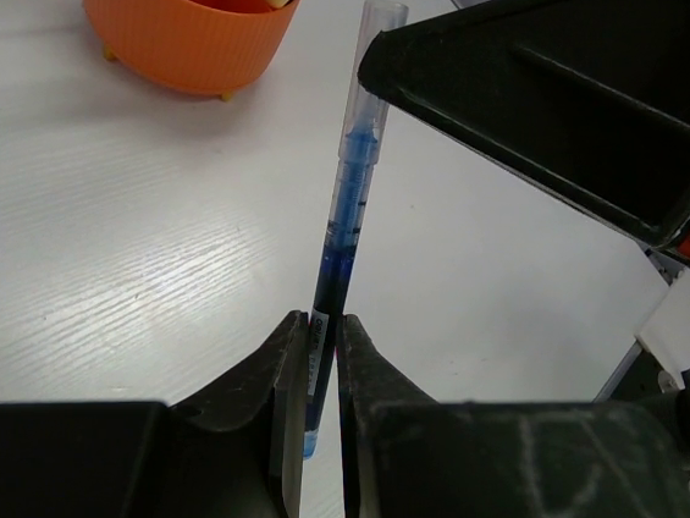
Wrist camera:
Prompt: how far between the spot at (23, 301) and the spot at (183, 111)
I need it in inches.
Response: roughly 7.1 in

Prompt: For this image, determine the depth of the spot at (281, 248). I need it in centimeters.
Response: Somewhere near 35.5 cm.

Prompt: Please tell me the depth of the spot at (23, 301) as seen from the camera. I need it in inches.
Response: 10.4 in, roughly.

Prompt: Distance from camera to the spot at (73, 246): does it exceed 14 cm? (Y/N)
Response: Y.

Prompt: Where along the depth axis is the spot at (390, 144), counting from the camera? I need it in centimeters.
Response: Around 46.0 cm.

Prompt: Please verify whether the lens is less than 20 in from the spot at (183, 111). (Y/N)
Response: Y.

